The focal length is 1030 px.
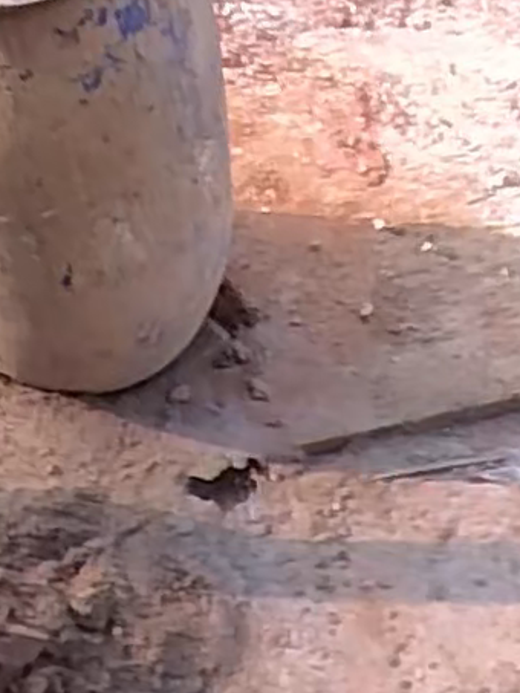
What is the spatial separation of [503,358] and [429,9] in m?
0.765

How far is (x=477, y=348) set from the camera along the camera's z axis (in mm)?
1686

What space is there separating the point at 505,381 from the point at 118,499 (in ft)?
2.166

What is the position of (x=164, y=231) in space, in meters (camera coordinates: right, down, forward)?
(-0.115, -0.138, 1.238)

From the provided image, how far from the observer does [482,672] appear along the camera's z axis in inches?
57.01

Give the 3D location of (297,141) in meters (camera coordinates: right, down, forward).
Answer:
(0.067, -0.365, 1.825)

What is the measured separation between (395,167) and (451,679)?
88.0 centimetres

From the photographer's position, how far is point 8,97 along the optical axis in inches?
39.53

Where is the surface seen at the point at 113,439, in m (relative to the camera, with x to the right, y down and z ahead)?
(-0.210, 0.134, 1.477)

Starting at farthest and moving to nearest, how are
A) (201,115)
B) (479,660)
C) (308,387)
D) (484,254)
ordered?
(484,254), (308,387), (479,660), (201,115)

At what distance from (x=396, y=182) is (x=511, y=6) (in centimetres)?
54.7

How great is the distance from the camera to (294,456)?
1.568 m

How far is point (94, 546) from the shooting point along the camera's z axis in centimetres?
136.8

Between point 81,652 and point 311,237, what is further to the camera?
point 311,237

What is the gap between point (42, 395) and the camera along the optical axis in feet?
4.789

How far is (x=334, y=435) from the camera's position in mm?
1588

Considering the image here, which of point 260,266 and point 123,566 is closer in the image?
point 123,566

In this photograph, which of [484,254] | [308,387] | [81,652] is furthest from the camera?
[484,254]

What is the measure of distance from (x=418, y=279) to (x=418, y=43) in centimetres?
52.4

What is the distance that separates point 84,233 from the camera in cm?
117.3

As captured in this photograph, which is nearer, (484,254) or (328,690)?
(328,690)

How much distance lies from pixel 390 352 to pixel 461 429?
0.166m

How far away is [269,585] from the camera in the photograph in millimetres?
1464
